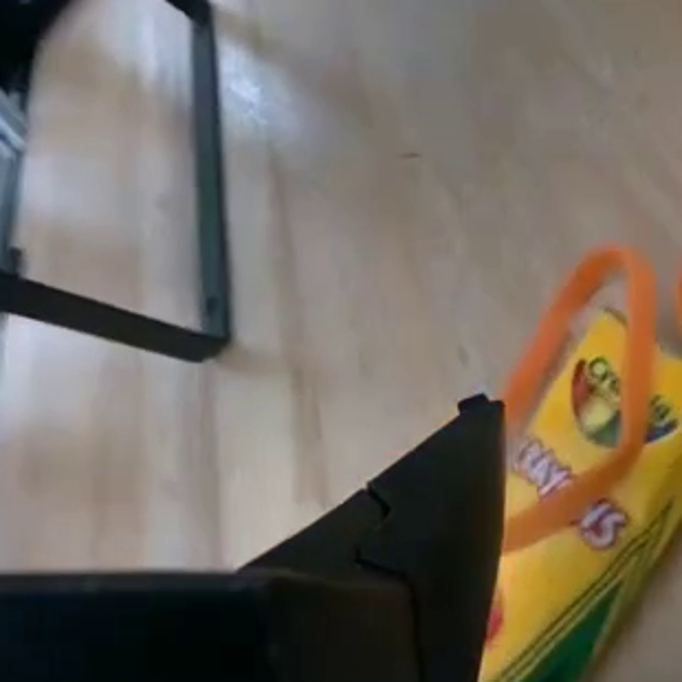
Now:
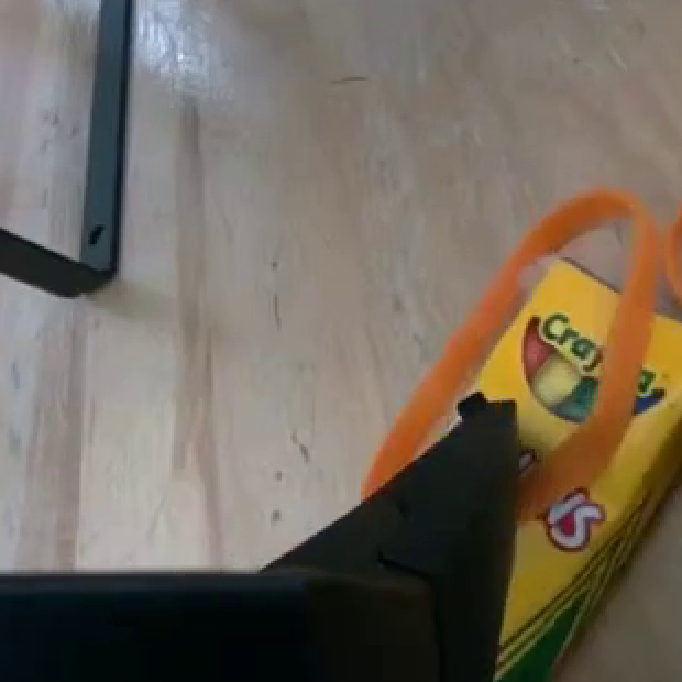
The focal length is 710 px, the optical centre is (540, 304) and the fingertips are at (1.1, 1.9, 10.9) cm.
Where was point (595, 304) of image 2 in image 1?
[624, 347]
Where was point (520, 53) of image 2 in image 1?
[545, 128]
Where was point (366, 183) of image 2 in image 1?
[426, 250]
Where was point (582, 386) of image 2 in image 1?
[615, 417]
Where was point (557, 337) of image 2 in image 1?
[599, 377]
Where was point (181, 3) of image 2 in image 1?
[260, 89]
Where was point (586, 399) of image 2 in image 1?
[616, 427]
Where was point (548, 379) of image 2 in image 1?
[590, 412]
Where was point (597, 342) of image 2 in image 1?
[623, 378]
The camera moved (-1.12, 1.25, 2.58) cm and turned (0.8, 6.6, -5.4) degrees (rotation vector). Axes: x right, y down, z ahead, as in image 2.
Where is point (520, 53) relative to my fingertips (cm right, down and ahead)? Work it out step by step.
Same point in image 1: (545, 128)
Lens distortion: small
Without the rotation = (545, 128) rotated by (-0.8, -6.6, 5.4) degrees = (479, 135)
Parallax in y = 135 - 53 = 82 px
Pixels from centre = 135 - 304 = -169 px
Depth = (focal length * move down - pixels from centre * move ahead) / parallax = (710 * 1.25 - (-169) * 2.58) / 82 = (887.5 - (-436.02)) / 82 = 1323.52 / 82 = 16.1 cm
Right of the camera = (x - centre x) * depth / focal length = (520 - 540) * 16.1 / 710 = -0.5 cm
Down from the camera = (y - centre y) * depth / focal length = (53 - 304) * 16.1 / 710 = -5.7 cm
From the fingertips = (right, down, depth) - fingertips = (-0.5, -5.7, 16.1) - (1.1, 1.9, 10.9) = (-1.6, -7.6, 5.2) cm
Is that point where the fingertips would close? no
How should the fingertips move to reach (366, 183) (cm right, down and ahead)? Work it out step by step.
Same point in image 1: (426, 250)
Lens distortion: small
Without the rotation = (426, 250) rotated by (-0.8, -6.6, 5.4) degrees = (346, 244)
Parallax in y = 244 - 183 = 61 px
Pixels from centre = 244 - 304 = -60 px
Depth = (focal length * move down - pixels from centre * move ahead) / parallax = (710 * 1.25 - (-60) * 2.58) / 61 = (887.5 - (-154.8)) / 61 = 1042.3 / 61 = 17.1 cm
Right of the camera = (x - centre x) * depth / focal length = (366 - 540) * 17.1 / 710 = -4.2 cm
Down from the camera = (y - centre y) * depth / focal length = (183 - 304) * 17.1 / 710 = -2.9 cm
From the fingertips = (right, down, depth) - fingertips = (-4.2, -2.9, 17.1) - (1.1, 1.9, 10.9) = (-5.3, -4.8, 6.2) cm
Is that point where the fingertips would close? no
